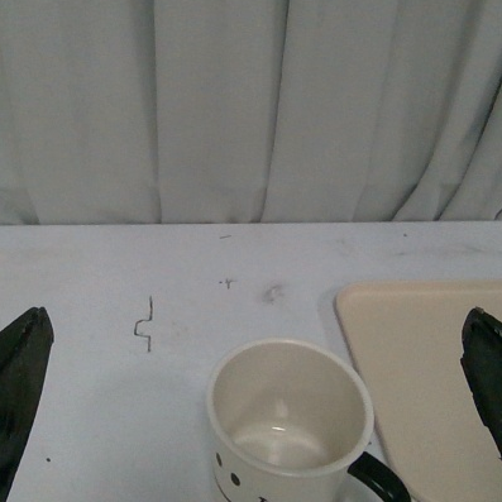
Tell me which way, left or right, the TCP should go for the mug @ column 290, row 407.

Right.

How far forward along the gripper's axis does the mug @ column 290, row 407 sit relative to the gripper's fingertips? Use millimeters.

165 millimeters.

